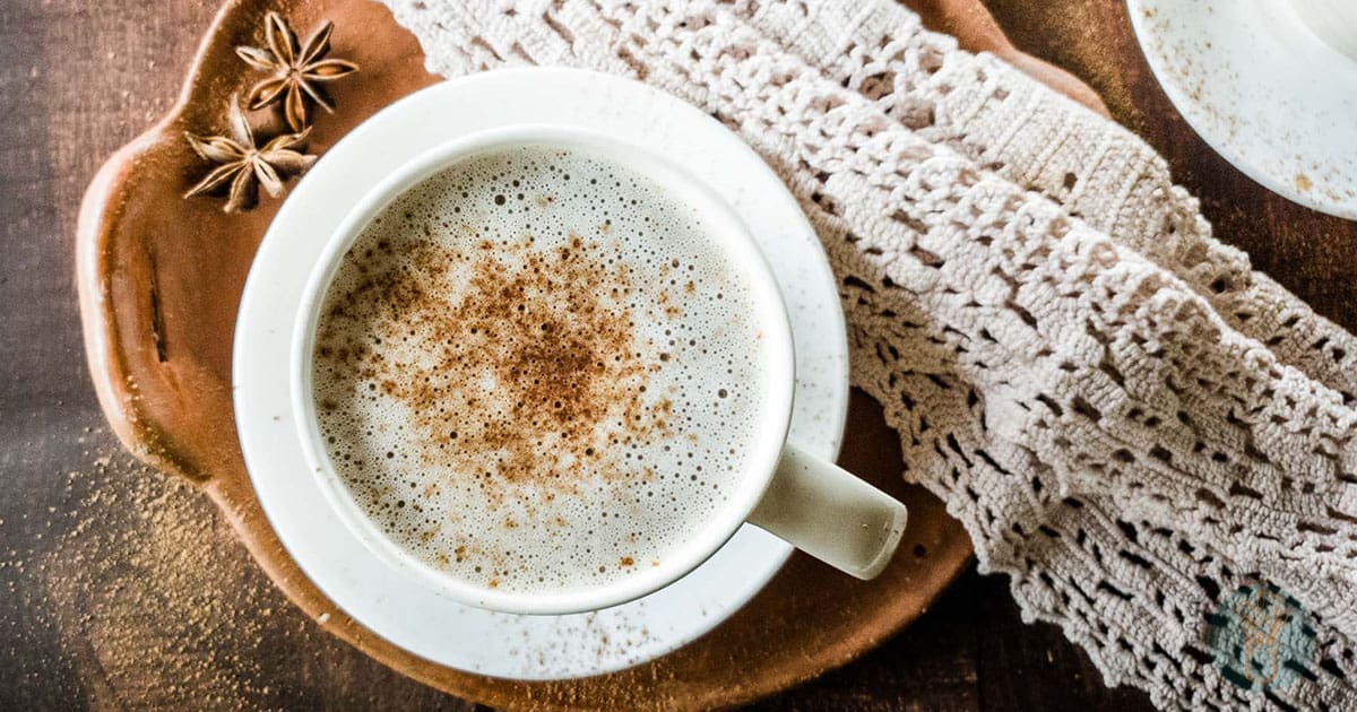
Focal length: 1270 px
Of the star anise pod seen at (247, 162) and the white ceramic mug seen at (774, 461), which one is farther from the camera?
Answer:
the star anise pod
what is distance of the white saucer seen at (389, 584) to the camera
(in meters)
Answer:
0.276m
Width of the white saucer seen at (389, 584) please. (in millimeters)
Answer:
128mm
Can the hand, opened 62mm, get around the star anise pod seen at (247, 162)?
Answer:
yep
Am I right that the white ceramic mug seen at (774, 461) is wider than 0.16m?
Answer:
nope
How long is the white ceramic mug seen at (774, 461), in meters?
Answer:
0.124m
